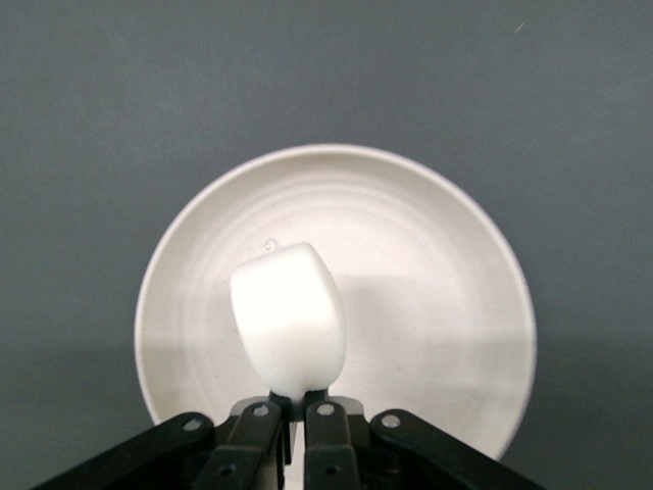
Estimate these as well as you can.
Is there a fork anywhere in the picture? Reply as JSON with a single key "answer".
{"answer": "no"}
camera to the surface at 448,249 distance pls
21.1 cm
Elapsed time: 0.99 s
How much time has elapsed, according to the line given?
The elapsed time is 0.99 s.
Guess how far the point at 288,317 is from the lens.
13.0 cm
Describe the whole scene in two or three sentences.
A round, pale plate with faint concentric rings sits on a plain grey surface. At the bottom edge, a black gripper with visible screws reaches in, and a smooth white object with rounded edges is at its tips, in front of the plate.
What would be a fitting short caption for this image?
Gripper with a white object over a plate
